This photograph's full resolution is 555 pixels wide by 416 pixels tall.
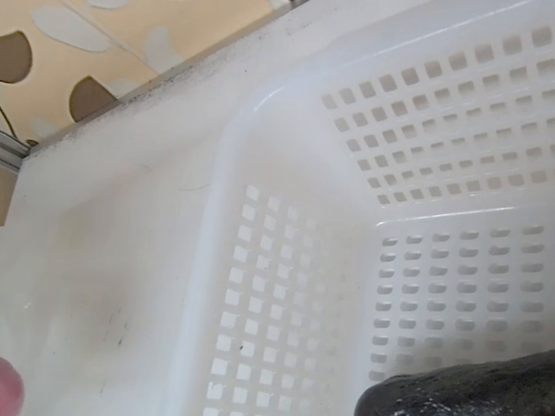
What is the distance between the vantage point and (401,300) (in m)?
0.257

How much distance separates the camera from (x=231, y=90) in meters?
0.452

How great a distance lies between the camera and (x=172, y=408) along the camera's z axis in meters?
0.196

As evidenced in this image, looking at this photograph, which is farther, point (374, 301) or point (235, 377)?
point (374, 301)

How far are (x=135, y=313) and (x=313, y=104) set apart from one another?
0.268m

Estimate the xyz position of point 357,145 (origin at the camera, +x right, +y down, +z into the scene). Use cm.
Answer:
(4.3, -2.9, 24.6)

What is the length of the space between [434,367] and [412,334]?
0.84 inches

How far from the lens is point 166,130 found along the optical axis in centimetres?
49.8

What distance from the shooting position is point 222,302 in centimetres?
21.6

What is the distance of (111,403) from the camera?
15.24 inches

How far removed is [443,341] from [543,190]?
3.42 inches

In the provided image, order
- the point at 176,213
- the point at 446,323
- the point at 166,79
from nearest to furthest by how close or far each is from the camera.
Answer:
the point at 446,323
the point at 176,213
the point at 166,79

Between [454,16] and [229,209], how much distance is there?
0.124m

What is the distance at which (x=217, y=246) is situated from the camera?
0.223 m

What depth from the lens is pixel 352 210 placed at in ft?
0.900

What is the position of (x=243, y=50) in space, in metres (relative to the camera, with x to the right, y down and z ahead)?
(-0.029, -0.136, 0.464)

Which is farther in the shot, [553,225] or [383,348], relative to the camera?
[383,348]

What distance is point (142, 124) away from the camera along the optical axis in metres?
0.534

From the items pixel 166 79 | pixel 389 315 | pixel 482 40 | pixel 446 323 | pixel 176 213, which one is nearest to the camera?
pixel 482 40

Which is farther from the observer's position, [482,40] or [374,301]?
[374,301]

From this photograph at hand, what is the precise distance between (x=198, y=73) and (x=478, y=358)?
0.386 metres

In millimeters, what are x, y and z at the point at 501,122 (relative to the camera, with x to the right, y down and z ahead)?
(102, -35, 208)

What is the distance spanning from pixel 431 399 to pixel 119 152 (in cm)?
45.0
